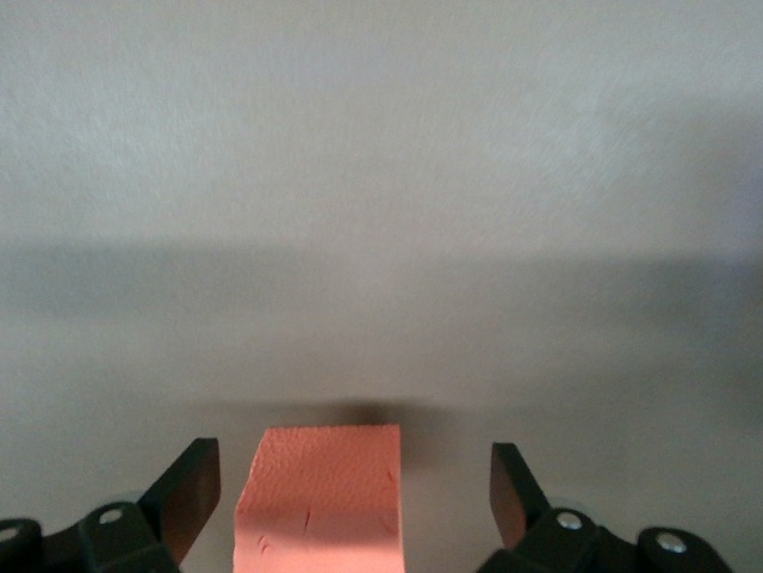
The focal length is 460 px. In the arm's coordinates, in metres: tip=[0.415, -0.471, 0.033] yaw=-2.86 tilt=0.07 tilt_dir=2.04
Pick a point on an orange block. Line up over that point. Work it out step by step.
Orange block: at (318, 501)
Where the gripper would land: (356, 466)
Error right in the image ≈ -0.011 m
Error up in the image ≈ -0.003 m
Image right, in the arm's axes = (cos(yaw), sin(yaw)) = (cos(-2.86), sin(-2.86)) = (-0.961, -0.278)
Image up, in the arm's axes = (-sin(yaw), cos(yaw)) = (0.278, -0.961)
Move = error right × image right + error up × image up = -0.011 × (-0.961, -0.278) + (-0.003) × (0.278, -0.961) = (0.010, 0.006) m
New position = tip + move = (0.415, -0.471) + (0.010, 0.006) = (0.425, -0.465) m
Length of the move = √(0.010² + 0.006²) = 0.012 m
Lined up already (within 0.02 m)? 0.012 < 0.02, so yes
